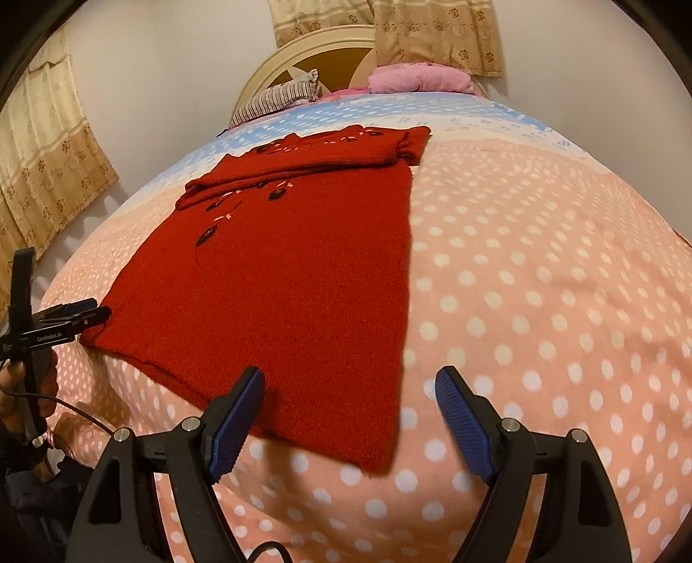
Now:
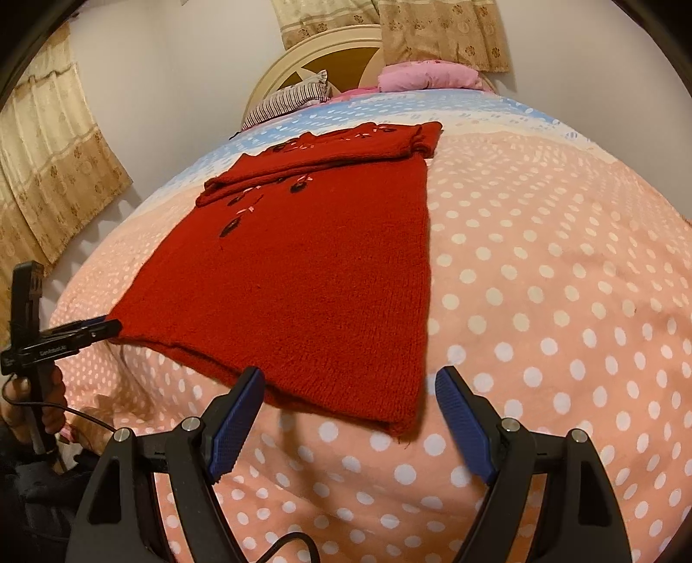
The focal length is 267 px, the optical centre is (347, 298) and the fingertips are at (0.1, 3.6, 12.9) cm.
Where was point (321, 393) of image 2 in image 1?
[291, 424]
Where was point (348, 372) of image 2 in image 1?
[318, 407]
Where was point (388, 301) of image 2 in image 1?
[364, 328]
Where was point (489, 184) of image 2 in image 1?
[476, 197]
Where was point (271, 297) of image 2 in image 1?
[247, 317]
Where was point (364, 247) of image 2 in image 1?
[343, 265]
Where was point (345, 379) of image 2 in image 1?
[314, 415]
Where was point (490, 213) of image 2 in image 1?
[476, 231]
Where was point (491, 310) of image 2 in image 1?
[472, 340]
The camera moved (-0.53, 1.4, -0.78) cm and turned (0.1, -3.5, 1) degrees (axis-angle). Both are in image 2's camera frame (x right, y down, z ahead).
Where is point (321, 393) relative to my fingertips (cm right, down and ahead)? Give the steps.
Match in image 1: (291, 424)
Lens distortion: too large to triangulate
Depth ≈ 11.7 cm
Right of the camera = (x - centre x) × depth / focal length = (321 - 347) × 11.7 / 267 = -1.1 cm
Down from the camera = (y - centre y) × depth / focal length = (393 - 298) × 11.7 / 267 = 4.2 cm
From the fingertips = (right, down, depth) - fingertips = (-1.1, 4.2, 11.7) - (0.1, 3.6, 12.9) = (-1.2, 0.6, -1.2) cm
Would closing now pinch that exact spot? yes
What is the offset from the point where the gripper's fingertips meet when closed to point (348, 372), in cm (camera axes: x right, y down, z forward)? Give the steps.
Match in image 1: (318, 407)
Lens distortion: too large to triangulate
Depth ≈ 12.0 cm
Right of the camera = (x - centre x) × depth / focal length = (348 - 347) × 12.0 / 267 = 0.0 cm
Down from the camera = (y - centre y) × depth / focal length = (372 - 298) × 12.0 / 267 = 3.3 cm
From the fingertips = (right, down, depth) - fingertips = (0.0, 3.3, 12.0) - (0.1, 3.6, 12.9) = (-0.1, -0.3, -0.9) cm
Would closing now pinch that exact spot? yes
